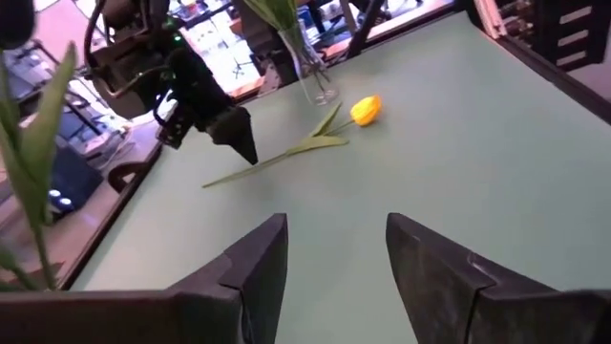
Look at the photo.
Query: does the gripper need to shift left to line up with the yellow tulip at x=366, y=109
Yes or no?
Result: no
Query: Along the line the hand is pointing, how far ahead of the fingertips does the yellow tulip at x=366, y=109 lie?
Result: 353 mm along the approach axis.
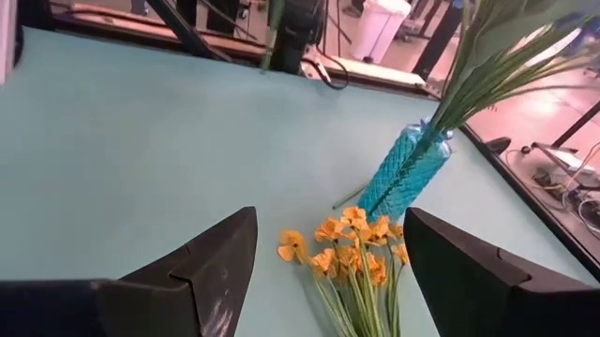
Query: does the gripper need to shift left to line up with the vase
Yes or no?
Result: no
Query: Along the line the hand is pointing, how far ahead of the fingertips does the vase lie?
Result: 205 mm along the approach axis.
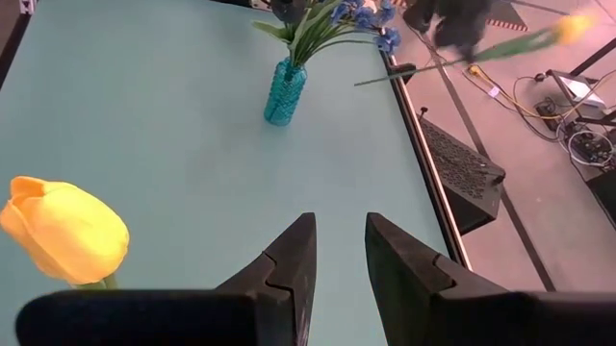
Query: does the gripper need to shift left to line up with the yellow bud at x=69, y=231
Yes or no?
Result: yes
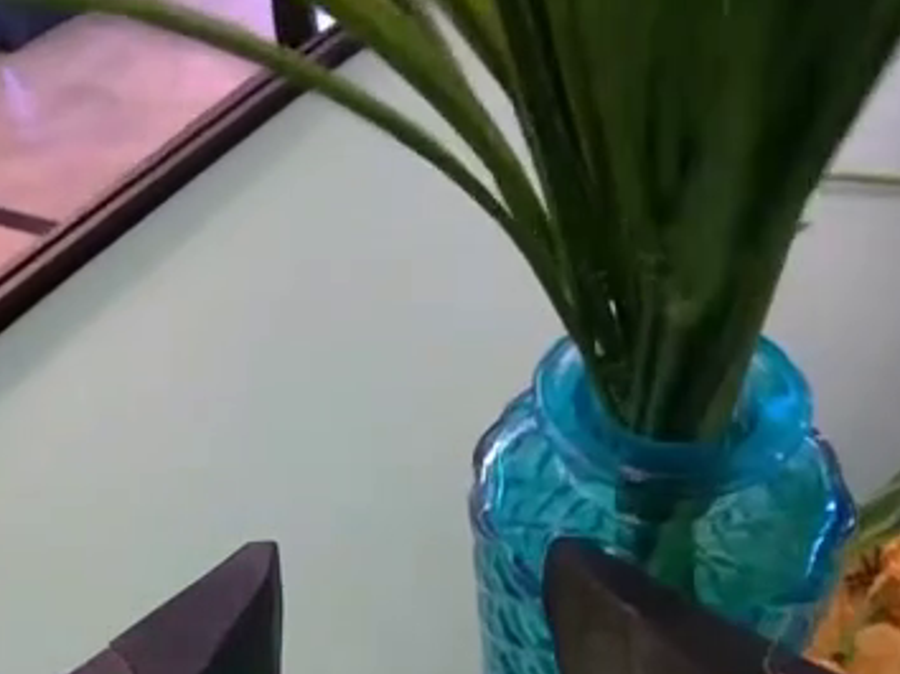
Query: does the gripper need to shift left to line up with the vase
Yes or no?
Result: no
